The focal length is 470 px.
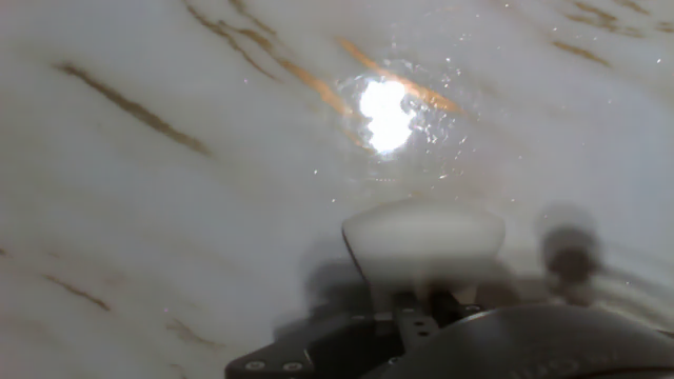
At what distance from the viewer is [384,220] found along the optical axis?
219mm

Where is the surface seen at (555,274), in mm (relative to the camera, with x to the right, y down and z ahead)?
(101, 39, 227)

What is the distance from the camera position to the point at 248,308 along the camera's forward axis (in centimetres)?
23.4

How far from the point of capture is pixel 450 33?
230 millimetres

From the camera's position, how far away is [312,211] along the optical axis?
233mm

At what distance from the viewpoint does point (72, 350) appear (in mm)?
237

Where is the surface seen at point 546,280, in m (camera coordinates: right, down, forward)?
(0.096, 0.042, 0.228)

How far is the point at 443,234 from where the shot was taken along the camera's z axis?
20.9 centimetres

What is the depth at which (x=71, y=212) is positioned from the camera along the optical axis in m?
0.238

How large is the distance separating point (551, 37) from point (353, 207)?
12.4cm

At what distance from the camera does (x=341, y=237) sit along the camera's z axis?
232mm

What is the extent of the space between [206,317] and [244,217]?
0.053 m

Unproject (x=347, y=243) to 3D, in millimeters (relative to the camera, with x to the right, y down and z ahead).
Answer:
(2, 26, 232)

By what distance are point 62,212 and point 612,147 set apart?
0.269 m

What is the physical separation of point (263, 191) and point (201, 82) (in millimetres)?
62

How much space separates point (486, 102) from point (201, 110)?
0.138 metres

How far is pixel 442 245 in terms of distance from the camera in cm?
20.8

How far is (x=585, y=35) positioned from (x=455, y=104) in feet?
0.225
